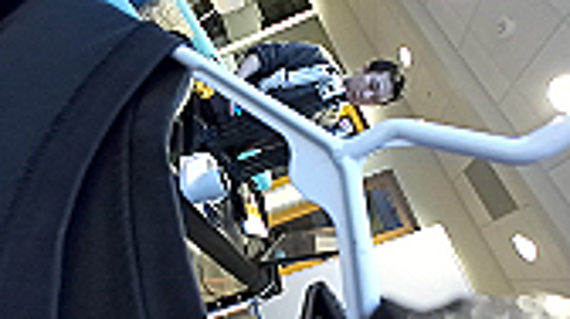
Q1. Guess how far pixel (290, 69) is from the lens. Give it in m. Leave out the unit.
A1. 1.32

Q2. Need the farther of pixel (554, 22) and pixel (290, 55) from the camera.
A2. pixel (554, 22)

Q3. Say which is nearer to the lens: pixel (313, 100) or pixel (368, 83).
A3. pixel (313, 100)

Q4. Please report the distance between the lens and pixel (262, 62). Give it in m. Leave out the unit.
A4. 1.30

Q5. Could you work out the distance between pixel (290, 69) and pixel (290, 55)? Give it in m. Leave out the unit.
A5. 0.06

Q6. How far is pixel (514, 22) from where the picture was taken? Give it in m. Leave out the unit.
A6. 2.08

